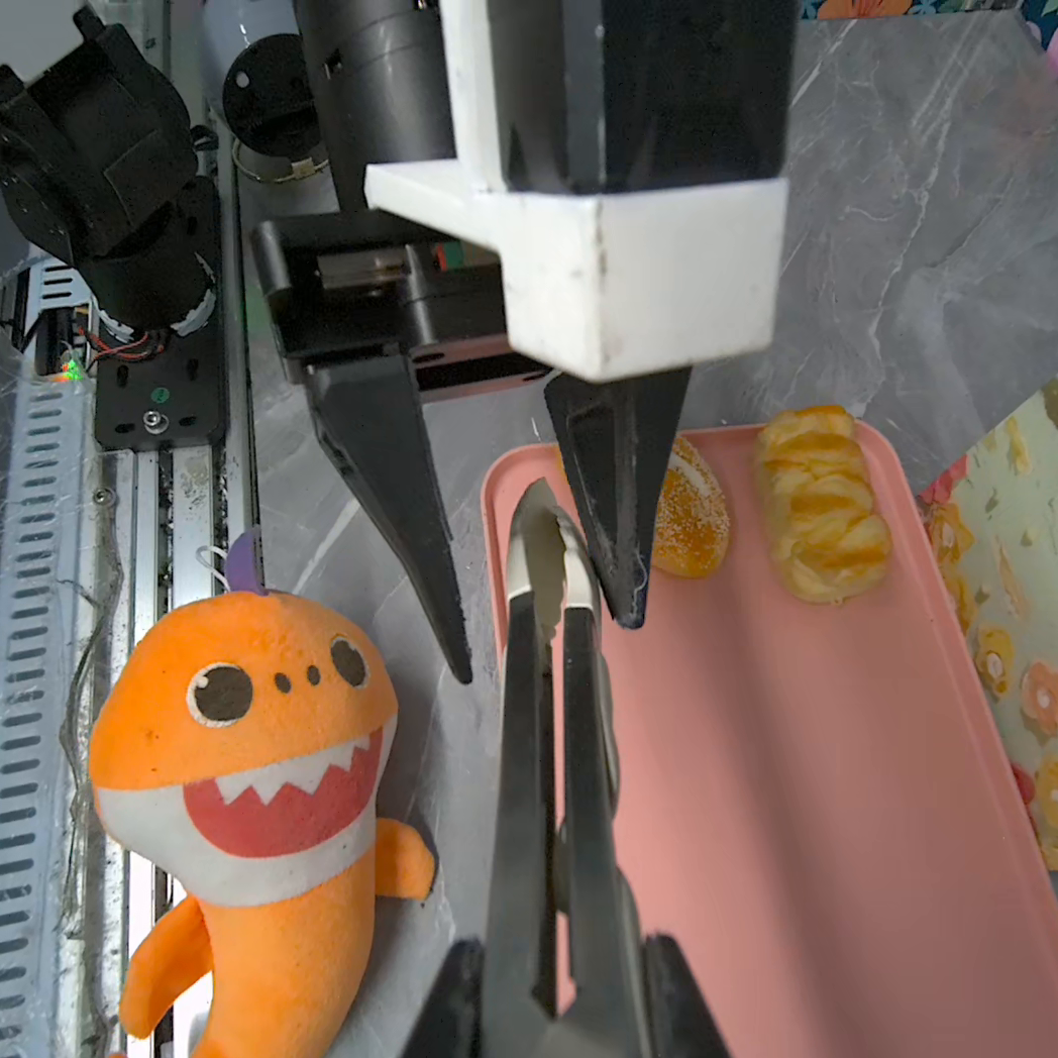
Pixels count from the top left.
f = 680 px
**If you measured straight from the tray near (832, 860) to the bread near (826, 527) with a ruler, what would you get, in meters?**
About 0.167 meters, straight-line.

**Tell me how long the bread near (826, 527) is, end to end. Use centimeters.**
It measures roughly 10.8 centimeters.

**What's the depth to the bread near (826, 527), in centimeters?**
Depth: 38.0 centimeters.

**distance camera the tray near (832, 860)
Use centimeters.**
Estimated at 35.7 centimeters.

